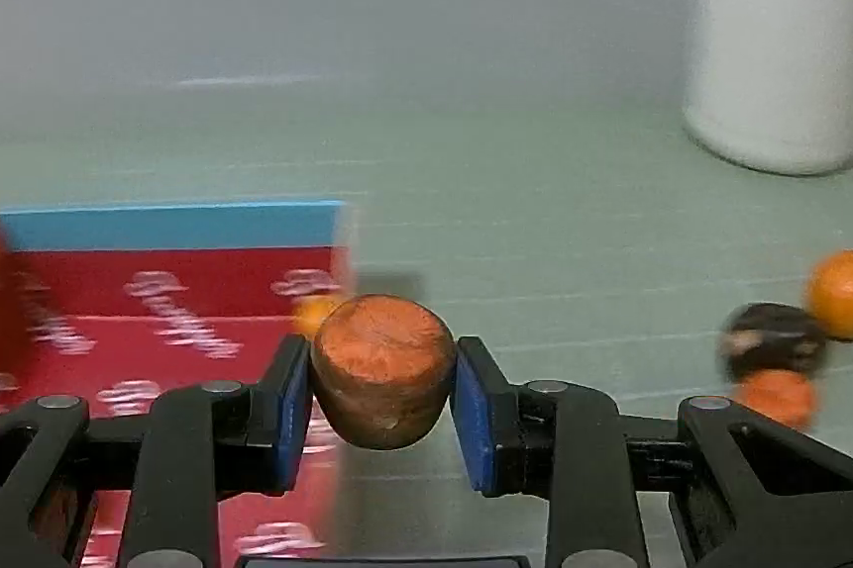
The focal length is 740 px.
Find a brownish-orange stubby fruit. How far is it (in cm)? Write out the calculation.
Pixel: (380, 357)
Edge pixels: (382, 295), (382, 448)
Span in pixels = 448 - 295 = 153 px
Real span ≈ 2.8 cm
Depth = focal length * real span / span in pixels = 740 * 2.8 / 153 = 13.5 cm
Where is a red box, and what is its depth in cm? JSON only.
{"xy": [127, 304], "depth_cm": 31.6}
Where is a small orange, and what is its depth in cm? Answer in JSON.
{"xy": [848, 290], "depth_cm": 25.6}
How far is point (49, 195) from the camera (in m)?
0.440
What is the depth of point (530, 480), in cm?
9.9
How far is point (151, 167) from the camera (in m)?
0.468
